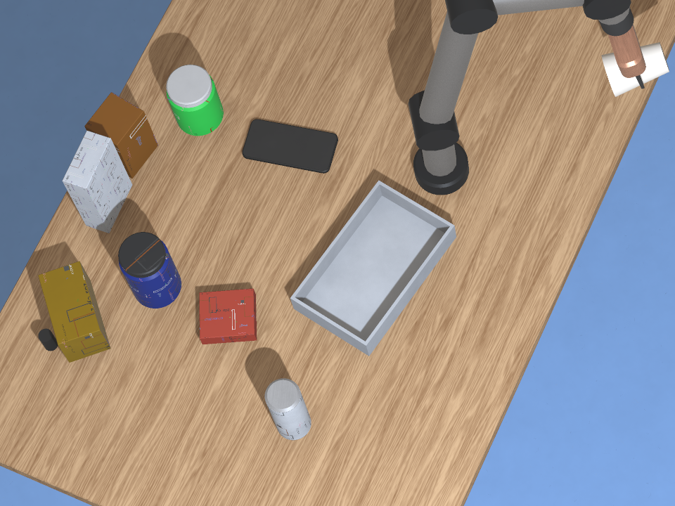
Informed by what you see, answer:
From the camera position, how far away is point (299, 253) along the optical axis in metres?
3.40

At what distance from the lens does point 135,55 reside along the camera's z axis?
15.065 ft

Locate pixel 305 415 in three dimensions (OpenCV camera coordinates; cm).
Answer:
(-4.8, 24.2, 323.0)

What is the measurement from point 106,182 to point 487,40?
66.2cm

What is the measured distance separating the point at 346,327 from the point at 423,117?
0.35m

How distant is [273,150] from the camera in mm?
3474

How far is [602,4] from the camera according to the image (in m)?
2.97

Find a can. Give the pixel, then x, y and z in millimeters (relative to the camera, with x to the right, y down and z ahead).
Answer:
(287,409), at (-72, 228, 3162)

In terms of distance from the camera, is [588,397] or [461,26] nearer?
[461,26]

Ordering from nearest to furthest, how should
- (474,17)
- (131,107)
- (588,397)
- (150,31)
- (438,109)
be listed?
(474,17)
(438,109)
(131,107)
(588,397)
(150,31)

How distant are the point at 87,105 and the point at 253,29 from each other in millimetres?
1054

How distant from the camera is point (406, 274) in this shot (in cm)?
336.7

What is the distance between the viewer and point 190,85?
3420mm

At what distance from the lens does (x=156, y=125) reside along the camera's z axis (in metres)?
3.53

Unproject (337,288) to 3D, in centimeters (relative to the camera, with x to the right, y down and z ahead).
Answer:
(0.1, 5.5, 337.1)

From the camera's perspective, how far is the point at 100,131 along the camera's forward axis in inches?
133.60

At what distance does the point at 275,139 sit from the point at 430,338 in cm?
42.6

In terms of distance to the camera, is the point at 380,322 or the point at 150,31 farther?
the point at 150,31
